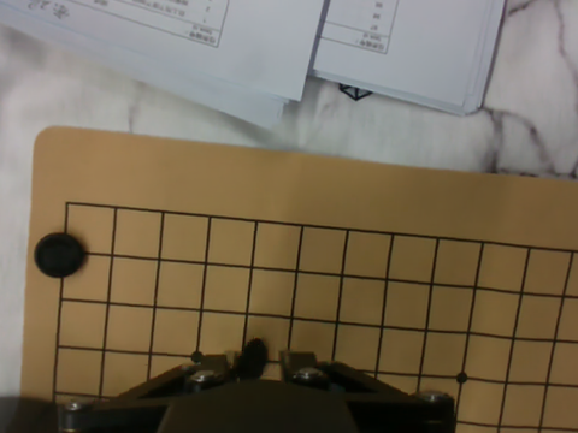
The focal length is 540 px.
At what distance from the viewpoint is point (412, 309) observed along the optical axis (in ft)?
0.90

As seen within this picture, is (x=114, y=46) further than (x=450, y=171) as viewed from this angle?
No

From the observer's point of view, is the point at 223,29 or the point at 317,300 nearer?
the point at 223,29

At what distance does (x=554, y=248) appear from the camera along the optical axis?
0.28 meters

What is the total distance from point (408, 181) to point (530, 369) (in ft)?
0.38

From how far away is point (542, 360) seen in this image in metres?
0.28

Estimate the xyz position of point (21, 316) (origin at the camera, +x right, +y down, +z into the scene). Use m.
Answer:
(-0.129, 0.048, 0.258)

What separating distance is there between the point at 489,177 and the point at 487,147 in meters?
0.01

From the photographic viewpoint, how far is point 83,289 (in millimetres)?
260

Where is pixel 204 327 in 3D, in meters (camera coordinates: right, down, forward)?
(-0.042, 0.055, 0.267)

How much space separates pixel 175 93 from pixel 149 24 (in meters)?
0.03

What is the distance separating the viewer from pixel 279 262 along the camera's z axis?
0.27m

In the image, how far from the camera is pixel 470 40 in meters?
0.26

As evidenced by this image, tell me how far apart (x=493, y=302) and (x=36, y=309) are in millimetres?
224

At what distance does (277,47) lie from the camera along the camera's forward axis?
0.796 feet

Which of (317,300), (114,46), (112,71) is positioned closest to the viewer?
(114,46)

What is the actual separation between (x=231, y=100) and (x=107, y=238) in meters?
0.09

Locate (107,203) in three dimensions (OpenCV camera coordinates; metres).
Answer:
(-0.086, -0.006, 0.256)

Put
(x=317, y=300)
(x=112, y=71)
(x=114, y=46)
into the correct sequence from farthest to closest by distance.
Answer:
(x=317, y=300)
(x=112, y=71)
(x=114, y=46)

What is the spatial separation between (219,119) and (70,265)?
0.10 meters

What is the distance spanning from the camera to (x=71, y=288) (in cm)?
25.9

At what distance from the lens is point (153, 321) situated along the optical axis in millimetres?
264

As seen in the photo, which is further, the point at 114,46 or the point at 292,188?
the point at 292,188
